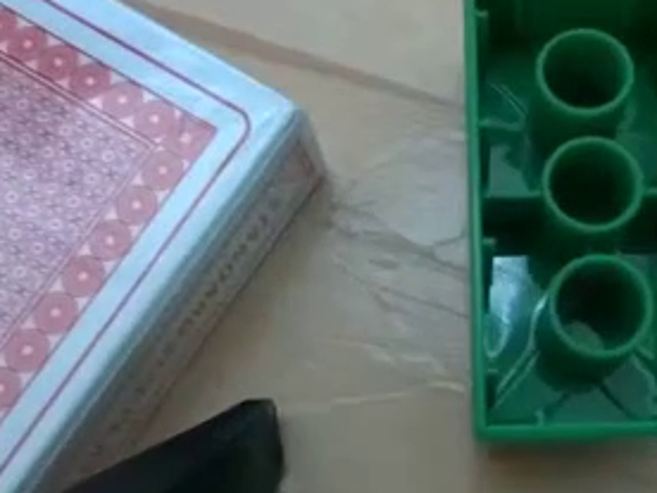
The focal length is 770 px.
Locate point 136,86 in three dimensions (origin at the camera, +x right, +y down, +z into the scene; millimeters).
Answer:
(-24, -20, 107)

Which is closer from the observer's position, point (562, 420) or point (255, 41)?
point (562, 420)

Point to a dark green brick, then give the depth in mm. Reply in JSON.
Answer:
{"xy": [603, 303], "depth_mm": 100}

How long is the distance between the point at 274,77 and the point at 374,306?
4.0cm

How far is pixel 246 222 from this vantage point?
10.7cm

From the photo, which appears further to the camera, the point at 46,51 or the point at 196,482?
the point at 46,51

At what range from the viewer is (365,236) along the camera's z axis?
0.116m

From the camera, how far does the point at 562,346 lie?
0.091 meters

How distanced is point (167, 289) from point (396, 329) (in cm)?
3.2

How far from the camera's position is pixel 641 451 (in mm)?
100

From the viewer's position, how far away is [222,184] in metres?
0.102

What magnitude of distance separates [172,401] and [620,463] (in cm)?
6.3

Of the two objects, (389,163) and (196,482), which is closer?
(196,482)

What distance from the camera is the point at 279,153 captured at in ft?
0.345

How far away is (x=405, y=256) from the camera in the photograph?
0.114m

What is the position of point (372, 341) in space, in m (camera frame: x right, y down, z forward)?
(0.007, 0.014, 0.111)

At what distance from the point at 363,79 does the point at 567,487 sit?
0.069 metres

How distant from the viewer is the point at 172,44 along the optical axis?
0.108 m
